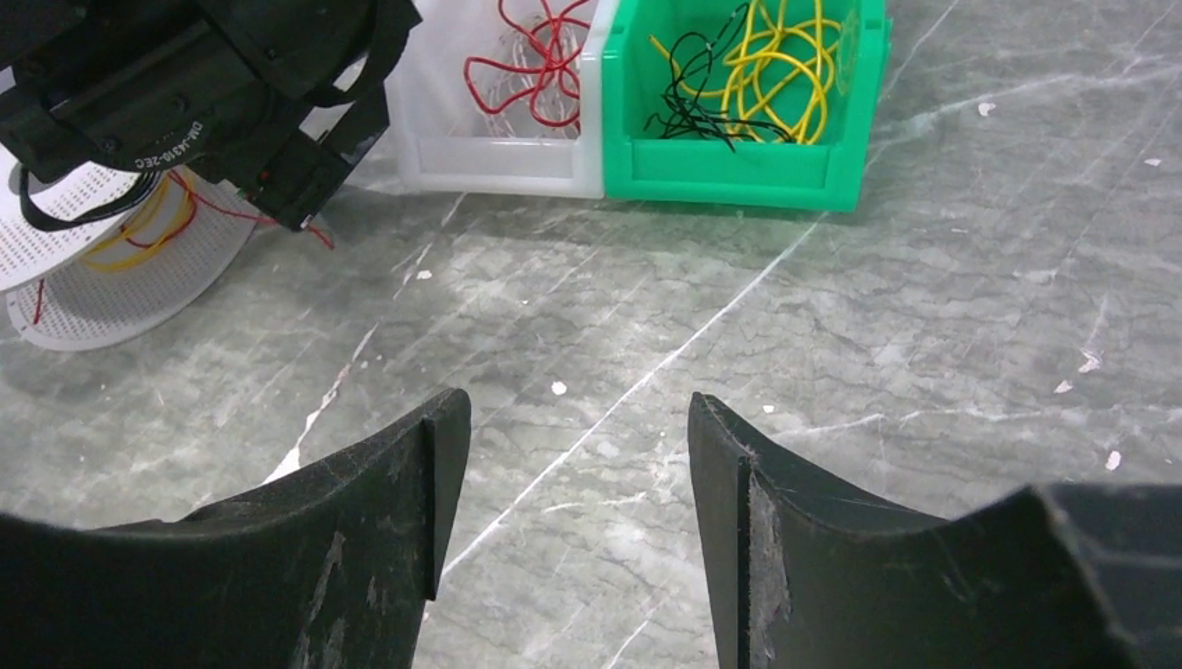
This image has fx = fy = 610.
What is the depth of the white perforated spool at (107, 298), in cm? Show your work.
True span ≈ 16.6 cm
Edge pixels: (23, 336), (248, 236)
Span in the image = √((248 − 23)² + (336 − 236)²) = 246 px
Distance from the camera = focal length × true span ÷ span in the image = 610 × 16.6 ÷ 246 = 41.2 cm
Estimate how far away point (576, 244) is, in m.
0.33
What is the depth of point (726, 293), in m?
0.30
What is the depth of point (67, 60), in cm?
19.2
